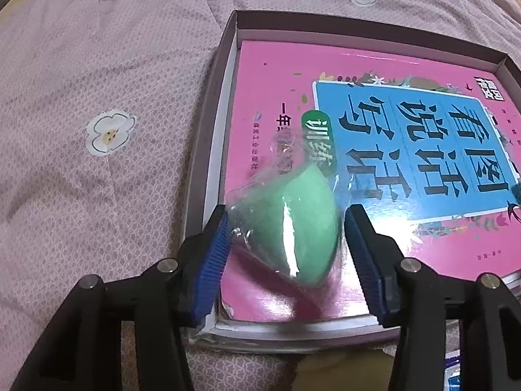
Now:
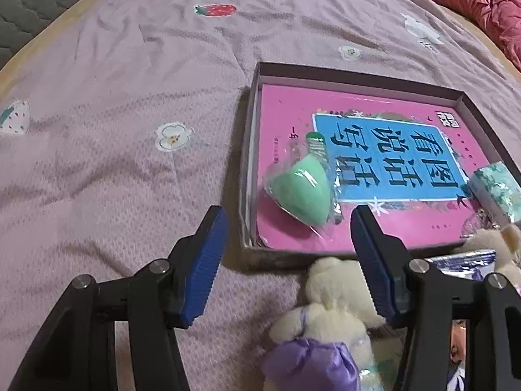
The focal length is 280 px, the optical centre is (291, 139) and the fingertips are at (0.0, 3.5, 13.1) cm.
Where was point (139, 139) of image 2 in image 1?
[65, 142]
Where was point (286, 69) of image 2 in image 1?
[275, 18]
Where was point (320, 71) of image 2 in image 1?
[323, 20]
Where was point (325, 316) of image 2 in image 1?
out of view
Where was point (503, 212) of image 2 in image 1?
out of view
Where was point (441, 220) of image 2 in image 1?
[489, 246]
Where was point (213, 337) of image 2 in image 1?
out of view
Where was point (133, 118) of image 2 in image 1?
[64, 108]
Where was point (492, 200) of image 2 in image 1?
out of view
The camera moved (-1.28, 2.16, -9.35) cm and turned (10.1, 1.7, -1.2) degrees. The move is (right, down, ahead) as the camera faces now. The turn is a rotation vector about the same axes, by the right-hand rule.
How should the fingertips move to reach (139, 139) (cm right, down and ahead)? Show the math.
Same point in image 1: (65, 142)
Lens distortion: too large to triangulate
Depth: about 22.7 cm
Right of the camera: about -13.8 cm
Down from the camera: about 0.0 cm
From the fingertips = (right, down, depth) - fingertips = (-13.8, 0.0, 22.7) - (0.0, 3.5, 13.1) = (-13.8, -3.5, 9.6) cm
Is that point where the fingertips would close? no
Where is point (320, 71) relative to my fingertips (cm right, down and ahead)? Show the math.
Same point in image 1: (323, 20)
Lens distortion: small
Corrected for the turn = (323, 20) rotated by (-10.1, -1.7, 1.2) degrees = (315, 76)
Shift in x = 315 - 320 = -5 px, too small to triangulate
Depth: about 32.9 cm
Right of the camera: about 3.5 cm
Down from the camera: about -8.2 cm
From the fingertips = (right, down, depth) - fingertips = (3.5, -8.2, 32.9) - (0.0, 3.5, 13.1) = (3.5, -11.7, 19.8) cm
Is that point where the fingertips would close? no
